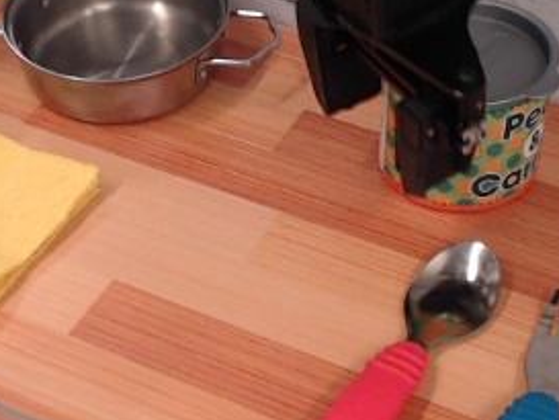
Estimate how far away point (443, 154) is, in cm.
44.2
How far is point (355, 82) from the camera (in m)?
0.48
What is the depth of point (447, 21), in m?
0.41
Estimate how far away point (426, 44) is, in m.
0.41
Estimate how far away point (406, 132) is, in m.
0.42
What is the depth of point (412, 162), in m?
0.43
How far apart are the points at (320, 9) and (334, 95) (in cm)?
4.0
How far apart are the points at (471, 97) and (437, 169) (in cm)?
5.5
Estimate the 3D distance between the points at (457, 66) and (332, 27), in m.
0.07
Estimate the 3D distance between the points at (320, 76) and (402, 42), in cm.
6.5
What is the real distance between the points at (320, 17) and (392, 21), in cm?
4.8
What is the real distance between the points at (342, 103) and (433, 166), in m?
0.06
